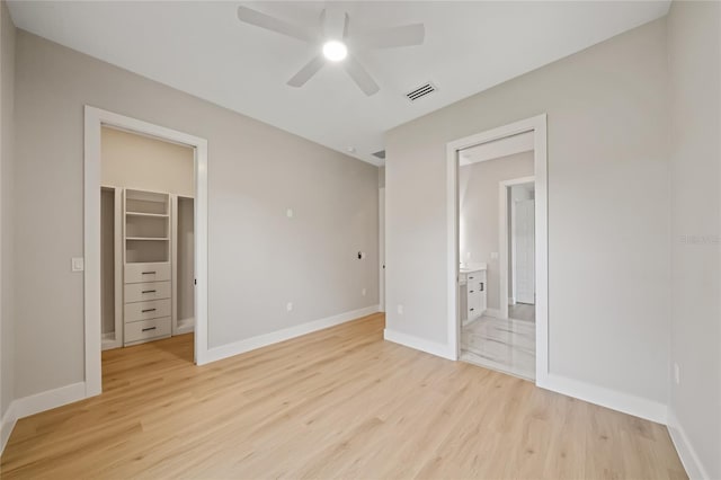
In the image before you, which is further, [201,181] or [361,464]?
[201,181]

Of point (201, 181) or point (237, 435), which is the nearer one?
point (237, 435)

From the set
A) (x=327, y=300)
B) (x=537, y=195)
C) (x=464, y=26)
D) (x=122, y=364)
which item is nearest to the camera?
(x=464, y=26)

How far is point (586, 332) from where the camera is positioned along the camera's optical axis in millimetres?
2182

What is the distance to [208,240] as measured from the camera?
301cm

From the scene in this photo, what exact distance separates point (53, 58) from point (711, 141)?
4281 mm

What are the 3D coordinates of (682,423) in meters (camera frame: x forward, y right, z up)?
(1.62, 1.89, -1.08)

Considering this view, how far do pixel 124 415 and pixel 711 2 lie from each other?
4.26 meters

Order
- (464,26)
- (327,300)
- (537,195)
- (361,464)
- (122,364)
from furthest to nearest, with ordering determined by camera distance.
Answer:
(327,300)
(122,364)
(537,195)
(464,26)
(361,464)

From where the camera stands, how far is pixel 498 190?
16.0ft

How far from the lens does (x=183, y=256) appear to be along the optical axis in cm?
423

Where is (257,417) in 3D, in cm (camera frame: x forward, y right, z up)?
(200, -75, -129)

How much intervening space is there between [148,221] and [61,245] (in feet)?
6.47

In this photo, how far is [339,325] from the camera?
438 centimetres

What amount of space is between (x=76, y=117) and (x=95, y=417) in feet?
7.64

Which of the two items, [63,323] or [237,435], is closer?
[237,435]

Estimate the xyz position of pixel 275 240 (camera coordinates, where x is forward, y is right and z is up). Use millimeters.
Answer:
(3643, -1123, -7)

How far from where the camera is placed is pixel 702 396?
4.53 feet

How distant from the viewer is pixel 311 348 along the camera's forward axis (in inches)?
132

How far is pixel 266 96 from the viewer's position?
9.48ft

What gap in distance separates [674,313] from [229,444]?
2972 mm

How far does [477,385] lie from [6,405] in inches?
134

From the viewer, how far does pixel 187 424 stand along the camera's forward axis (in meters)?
1.92
